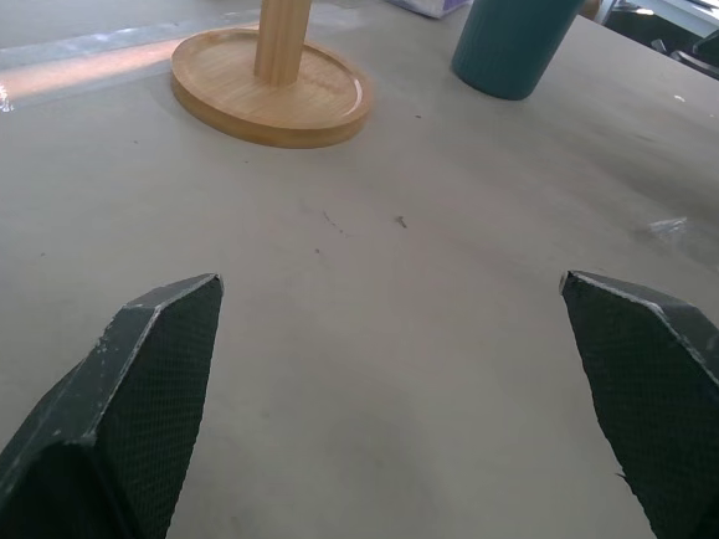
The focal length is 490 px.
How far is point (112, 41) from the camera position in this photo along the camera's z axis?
0.294m

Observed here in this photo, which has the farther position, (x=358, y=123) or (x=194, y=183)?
(x=358, y=123)

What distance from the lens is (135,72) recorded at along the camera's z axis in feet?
0.907

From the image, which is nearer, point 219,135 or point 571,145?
point 219,135

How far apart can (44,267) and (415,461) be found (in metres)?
0.139

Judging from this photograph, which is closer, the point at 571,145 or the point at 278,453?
the point at 278,453

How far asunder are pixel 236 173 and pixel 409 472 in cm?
15.8

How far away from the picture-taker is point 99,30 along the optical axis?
29.9cm

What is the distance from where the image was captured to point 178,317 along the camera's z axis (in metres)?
0.078

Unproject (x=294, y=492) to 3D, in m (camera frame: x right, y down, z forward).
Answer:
(-0.017, 0.058, 0.128)

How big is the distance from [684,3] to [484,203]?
50.41 inches

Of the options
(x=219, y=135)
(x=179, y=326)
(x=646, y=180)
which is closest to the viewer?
(x=179, y=326)

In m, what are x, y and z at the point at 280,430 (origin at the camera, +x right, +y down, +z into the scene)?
(-0.023, 0.046, 0.140)

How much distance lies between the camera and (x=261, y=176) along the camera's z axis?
23.7cm

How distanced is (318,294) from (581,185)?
212 mm

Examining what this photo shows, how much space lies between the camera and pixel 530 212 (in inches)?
10.82

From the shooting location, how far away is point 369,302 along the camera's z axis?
192mm

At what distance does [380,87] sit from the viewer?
0.345 metres

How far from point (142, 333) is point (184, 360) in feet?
0.046

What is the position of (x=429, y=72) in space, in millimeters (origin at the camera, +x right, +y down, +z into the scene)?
(55, -156, 384)

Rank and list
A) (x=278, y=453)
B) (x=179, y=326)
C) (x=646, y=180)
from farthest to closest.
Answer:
(x=646, y=180) → (x=278, y=453) → (x=179, y=326)

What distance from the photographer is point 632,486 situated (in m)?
0.080
